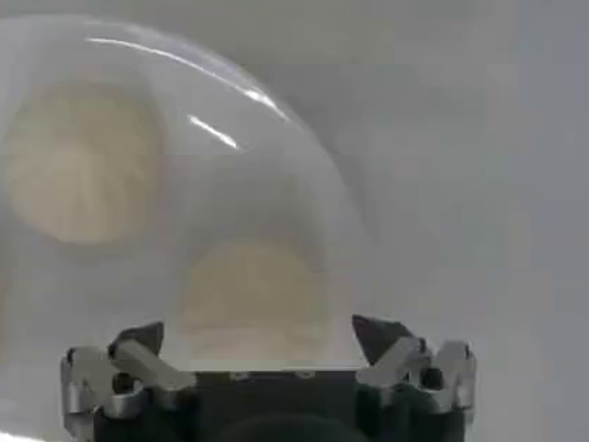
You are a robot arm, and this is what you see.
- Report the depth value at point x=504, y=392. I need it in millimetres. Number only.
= 318
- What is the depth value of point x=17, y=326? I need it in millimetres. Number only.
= 225
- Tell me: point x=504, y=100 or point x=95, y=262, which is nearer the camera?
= point x=95, y=262
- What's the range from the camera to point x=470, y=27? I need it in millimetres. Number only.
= 336
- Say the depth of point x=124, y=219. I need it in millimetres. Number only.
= 246
